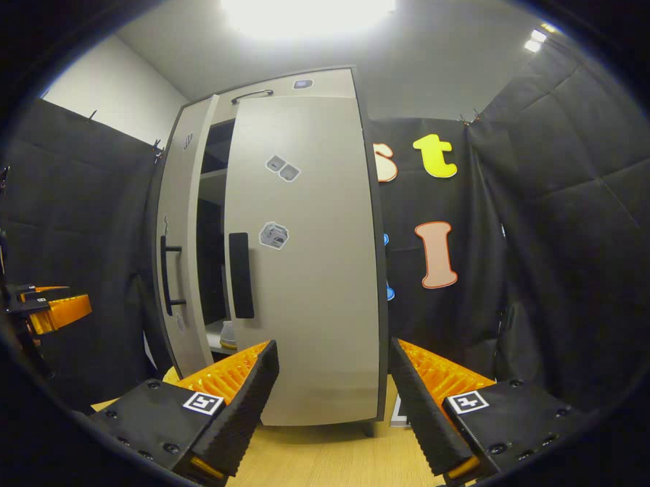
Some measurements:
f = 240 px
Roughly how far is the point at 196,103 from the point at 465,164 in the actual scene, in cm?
Roughly 113.0cm.
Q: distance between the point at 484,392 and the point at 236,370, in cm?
Roughly 12.1cm.
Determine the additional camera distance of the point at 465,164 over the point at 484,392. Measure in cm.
Roughly 85.4cm.
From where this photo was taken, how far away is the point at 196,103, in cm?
Roughly 46.4cm.
